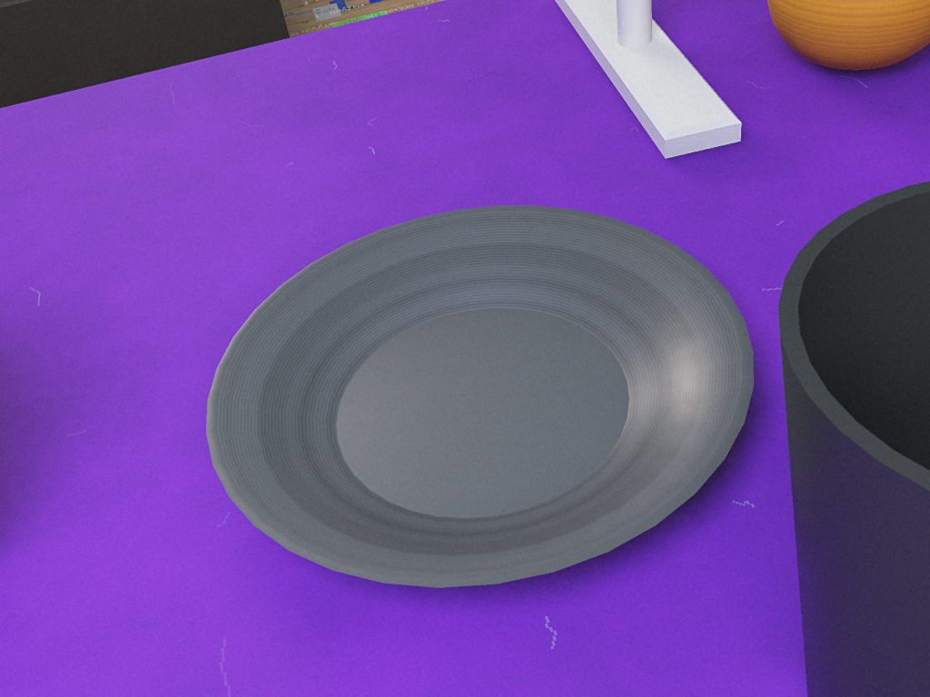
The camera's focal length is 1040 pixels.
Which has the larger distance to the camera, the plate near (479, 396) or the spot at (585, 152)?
the spot at (585, 152)
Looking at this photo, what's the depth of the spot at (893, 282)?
19.1 cm
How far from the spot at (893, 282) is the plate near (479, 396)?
14.3 cm
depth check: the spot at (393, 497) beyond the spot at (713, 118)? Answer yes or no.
no
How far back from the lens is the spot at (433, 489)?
28.6 cm
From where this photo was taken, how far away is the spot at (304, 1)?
222.3 cm
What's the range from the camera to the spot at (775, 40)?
45.9 cm
